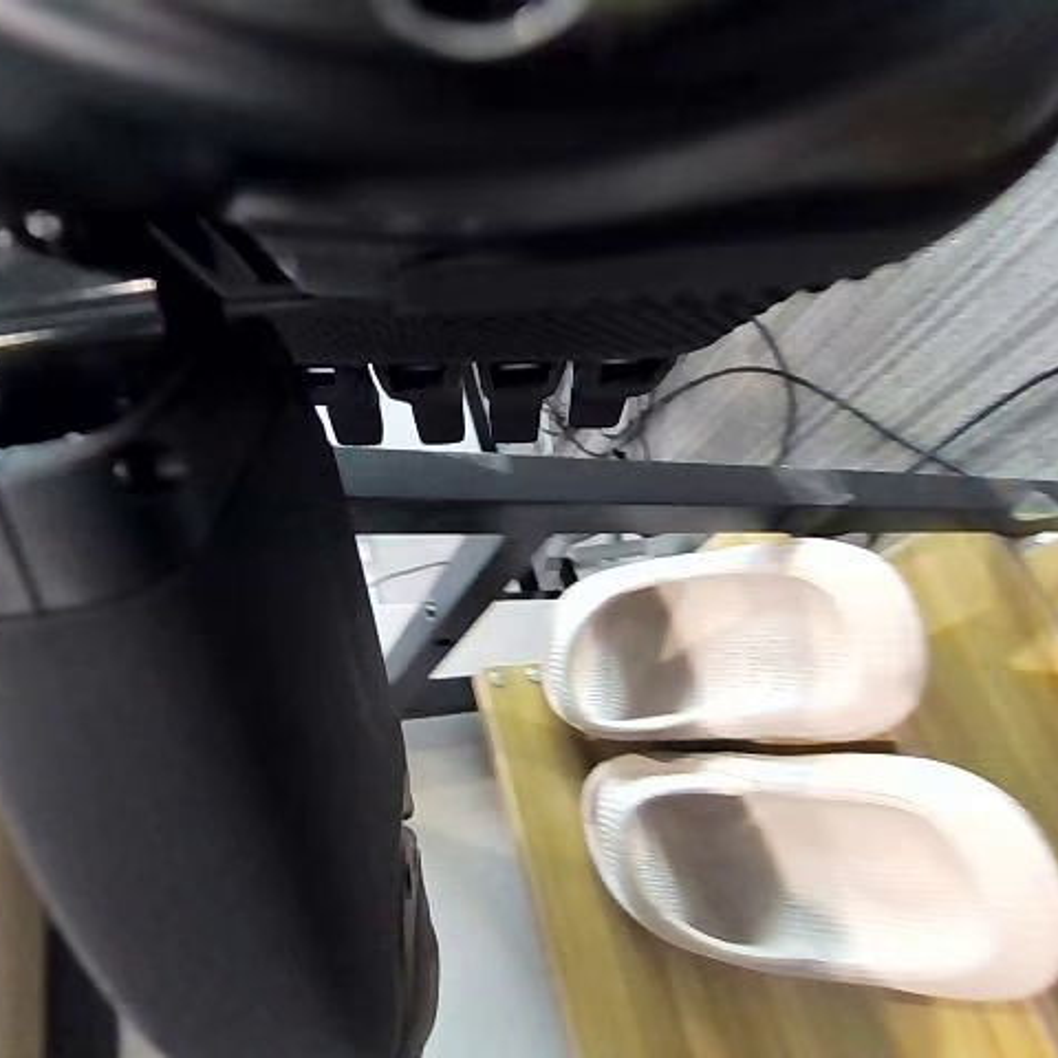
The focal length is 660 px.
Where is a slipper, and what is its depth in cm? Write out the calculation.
Position in the image: (825, 825)
Edge pixels: (815, 977), (843, 753)
Span in pixels = √((843 − 815)² + (977 − 753)²) = 226 px
Physical span ≈ 10.0 cm
Depth = focal length × physical span ÷ span in pixels = 660 × 10.0 ÷ 226 = 29.2 cm
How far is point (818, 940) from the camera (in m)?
0.28
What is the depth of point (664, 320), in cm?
6.8
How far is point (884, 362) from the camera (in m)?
0.72
